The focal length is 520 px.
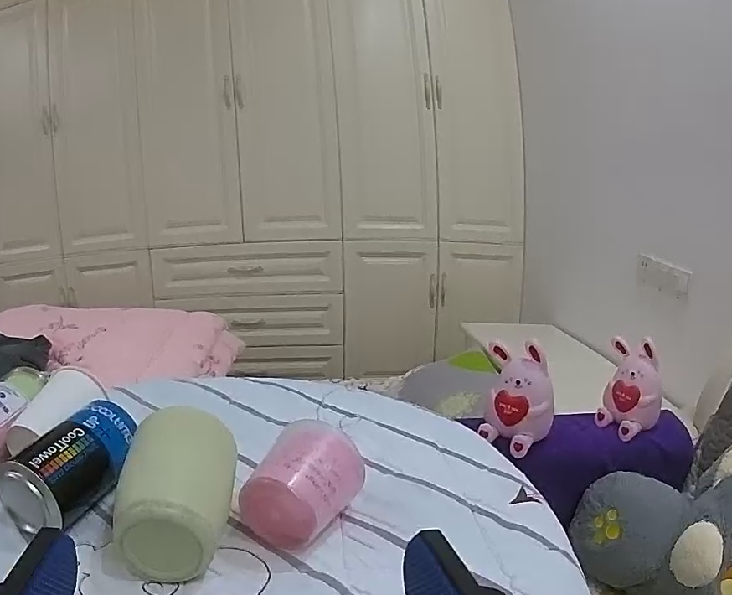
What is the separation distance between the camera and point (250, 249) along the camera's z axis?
6.750ft

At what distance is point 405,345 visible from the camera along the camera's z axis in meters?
2.212

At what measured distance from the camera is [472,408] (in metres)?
1.199

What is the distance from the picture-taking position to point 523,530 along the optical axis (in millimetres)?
320

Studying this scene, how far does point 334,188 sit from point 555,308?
974 mm

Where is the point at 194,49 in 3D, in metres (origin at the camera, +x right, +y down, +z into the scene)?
(-0.617, -1.043, 1.861)

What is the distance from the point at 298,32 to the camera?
1.905 meters

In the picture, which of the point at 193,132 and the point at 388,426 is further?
the point at 193,132

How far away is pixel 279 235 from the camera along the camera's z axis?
2.063m

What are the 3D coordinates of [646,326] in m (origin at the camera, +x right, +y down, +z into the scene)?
(0.816, 0.039, 1.337)

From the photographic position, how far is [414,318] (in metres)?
2.197

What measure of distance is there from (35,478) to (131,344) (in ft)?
3.466

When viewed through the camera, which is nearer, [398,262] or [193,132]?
[193,132]

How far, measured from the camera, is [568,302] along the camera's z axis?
1.829 m

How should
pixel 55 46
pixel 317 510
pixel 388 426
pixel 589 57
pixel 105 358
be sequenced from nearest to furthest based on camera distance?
1. pixel 317 510
2. pixel 388 426
3. pixel 105 358
4. pixel 589 57
5. pixel 55 46

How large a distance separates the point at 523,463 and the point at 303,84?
5.596 feet

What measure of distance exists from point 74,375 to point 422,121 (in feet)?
6.211

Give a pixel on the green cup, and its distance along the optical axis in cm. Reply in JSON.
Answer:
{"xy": [177, 491], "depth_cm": 25.5}
